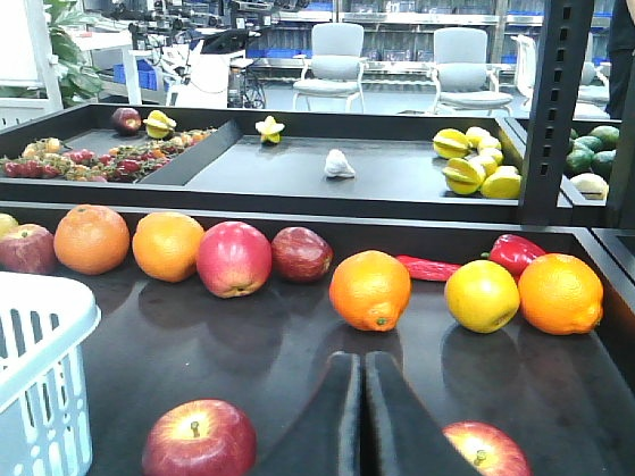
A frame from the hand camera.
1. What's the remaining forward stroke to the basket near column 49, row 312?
The remaining forward travel before the fingers are even with the basket near column 49, row 312 is 28.2 cm.
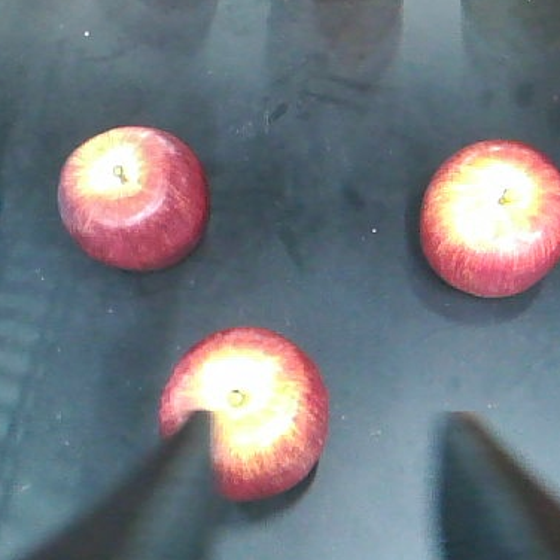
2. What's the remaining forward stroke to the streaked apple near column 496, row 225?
The remaining forward travel before the fingers are even with the streaked apple near column 496, row 225 is 25.0 cm.
